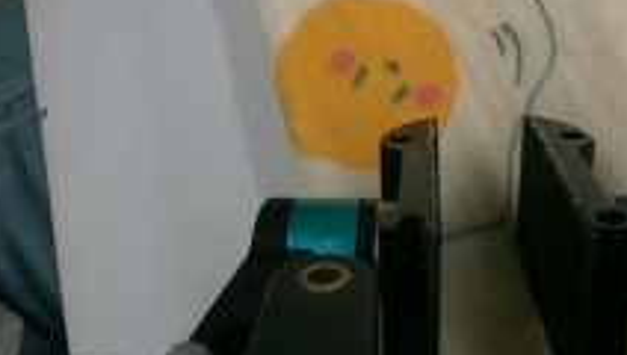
**Question:** Who's closer to the camera, point (403, 13) or point (592, 190)?
**Answer:** point (592, 190)

**Question:** Who's closer to the camera, point (196, 276) or point (134, 110)?
**Answer:** point (196, 276)

**Question:** Can you measure point (255, 34) to point (246, 184)?
**Answer:** around 3.9 cm

**Question:** Please determine how far apart point (403, 13) and point (592, 190) are.
**Answer:** around 7.3 cm

**Question:** What distance is point (235, 60) from the camera at?
**Answer:** around 15.5 cm

